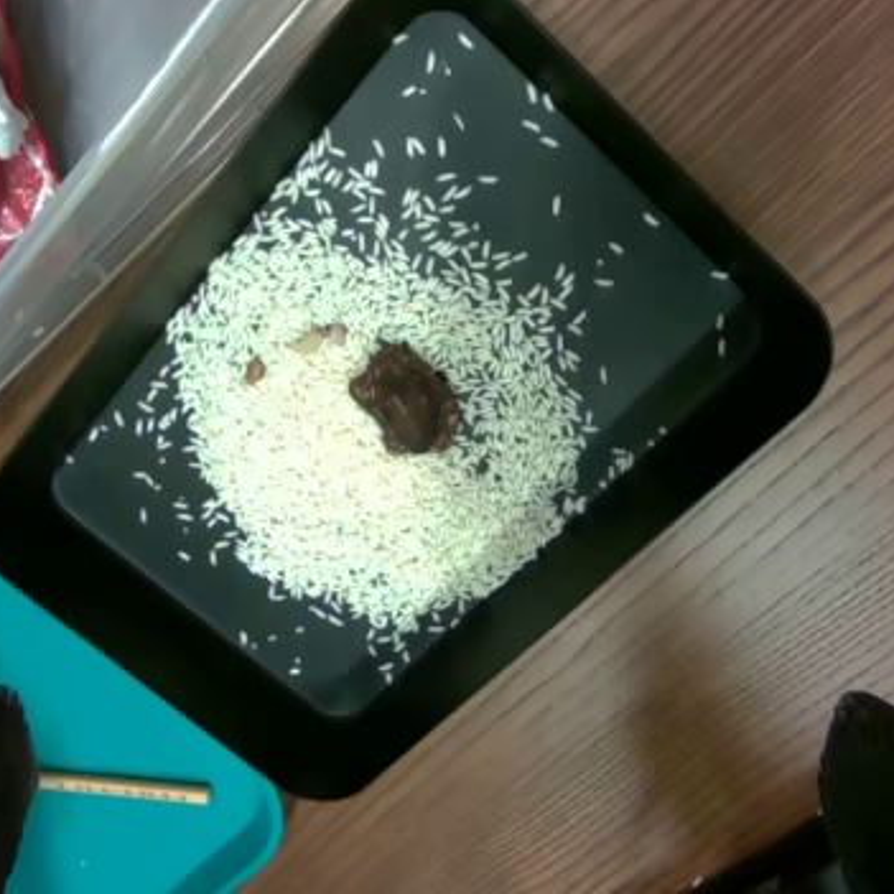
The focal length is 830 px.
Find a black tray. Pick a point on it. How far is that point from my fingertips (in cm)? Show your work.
Where the fingertips would meet: pixel (421, 736), depth ≈ 9.5 cm
Black tray: pixel (319, 724), depth ≈ 36.6 cm
Ahead = object depth - fingertip depth = 36.6 - 9.5 = 27.1 cm
Right of the fingertips ≈ -4.6 cm
Down from the fingertips ≈ 9.5 cm
Straight-line distance = √(ahead² + right² + down²) = √(27.1² + (-4.6)² + 9.5²) = 29.1 cm
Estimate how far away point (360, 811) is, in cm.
39.0
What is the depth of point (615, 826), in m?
0.380
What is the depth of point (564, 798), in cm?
37.8
